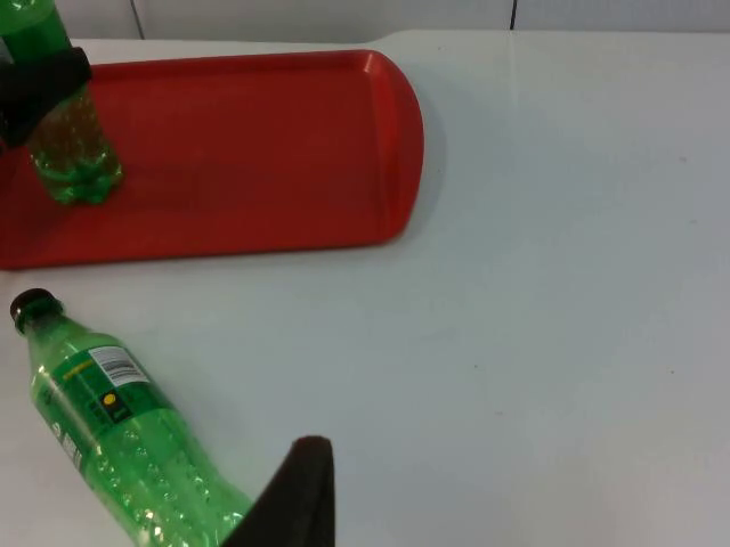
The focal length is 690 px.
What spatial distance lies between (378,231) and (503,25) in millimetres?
317

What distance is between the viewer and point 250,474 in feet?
1.353

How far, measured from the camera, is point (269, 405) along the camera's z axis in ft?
1.451

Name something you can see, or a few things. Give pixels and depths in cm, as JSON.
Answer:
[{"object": "tray", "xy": [264, 149], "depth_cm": 60.0}]

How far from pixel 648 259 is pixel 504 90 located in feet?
0.746

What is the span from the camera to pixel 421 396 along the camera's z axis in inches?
17.38

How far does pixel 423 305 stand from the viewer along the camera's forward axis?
1.601 feet

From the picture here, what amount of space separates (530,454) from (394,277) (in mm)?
161

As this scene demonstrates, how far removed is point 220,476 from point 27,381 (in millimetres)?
165

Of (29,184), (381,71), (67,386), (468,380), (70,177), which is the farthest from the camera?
(381,71)

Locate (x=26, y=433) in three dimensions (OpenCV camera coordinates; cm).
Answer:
(-21.0, 8.8, 43.7)

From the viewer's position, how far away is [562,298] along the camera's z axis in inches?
19.19

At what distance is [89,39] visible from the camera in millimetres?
757

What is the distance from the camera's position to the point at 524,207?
54.7 cm

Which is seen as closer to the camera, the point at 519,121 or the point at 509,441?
the point at 509,441

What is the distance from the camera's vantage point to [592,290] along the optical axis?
491 millimetres

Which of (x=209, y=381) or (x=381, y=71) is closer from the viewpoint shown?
(x=209, y=381)

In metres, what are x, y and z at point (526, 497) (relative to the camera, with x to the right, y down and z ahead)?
(0.092, 0.116, 0.397)
